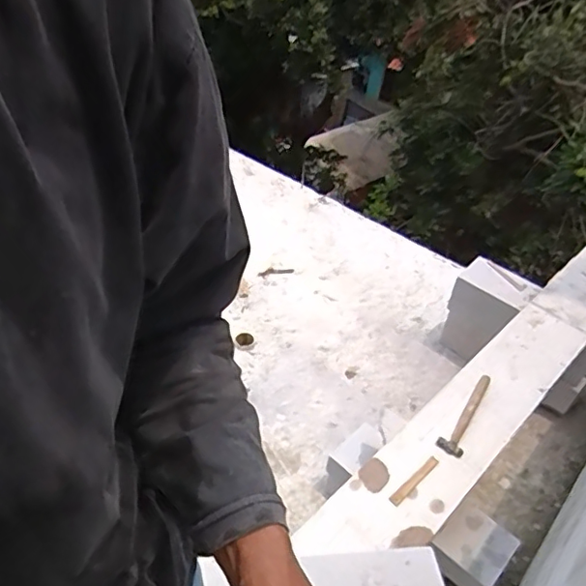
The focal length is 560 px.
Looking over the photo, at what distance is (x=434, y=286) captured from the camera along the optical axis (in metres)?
2.783

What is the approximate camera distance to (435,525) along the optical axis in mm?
1430

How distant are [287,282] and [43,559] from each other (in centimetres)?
249.0

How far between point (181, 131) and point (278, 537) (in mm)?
217

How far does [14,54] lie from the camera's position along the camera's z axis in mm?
192

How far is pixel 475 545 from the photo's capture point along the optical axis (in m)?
1.632

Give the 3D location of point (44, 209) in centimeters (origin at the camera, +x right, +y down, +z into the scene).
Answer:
(-9.4, -3.2, 21.0)

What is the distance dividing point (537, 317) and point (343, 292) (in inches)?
36.74

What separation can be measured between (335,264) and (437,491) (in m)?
1.516

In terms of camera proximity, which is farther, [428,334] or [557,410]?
[428,334]

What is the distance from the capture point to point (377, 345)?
250.6 cm

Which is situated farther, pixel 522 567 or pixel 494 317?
pixel 494 317

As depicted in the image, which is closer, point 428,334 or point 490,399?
point 490,399

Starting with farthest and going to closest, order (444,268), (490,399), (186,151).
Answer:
(444,268), (490,399), (186,151)

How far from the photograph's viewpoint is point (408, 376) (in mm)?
2385

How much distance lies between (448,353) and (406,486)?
1.075 metres

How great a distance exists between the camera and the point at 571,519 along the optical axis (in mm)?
1579

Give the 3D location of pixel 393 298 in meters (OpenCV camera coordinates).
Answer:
(0.483, 0.026, 2.698)

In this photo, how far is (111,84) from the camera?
0.220 m

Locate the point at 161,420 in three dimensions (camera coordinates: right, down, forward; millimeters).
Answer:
(-86, 83, 364)

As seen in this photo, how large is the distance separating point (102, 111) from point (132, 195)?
0.142ft

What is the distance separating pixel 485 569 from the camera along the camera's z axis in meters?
1.590

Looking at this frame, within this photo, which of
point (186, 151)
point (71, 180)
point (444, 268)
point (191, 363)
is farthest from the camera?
point (444, 268)
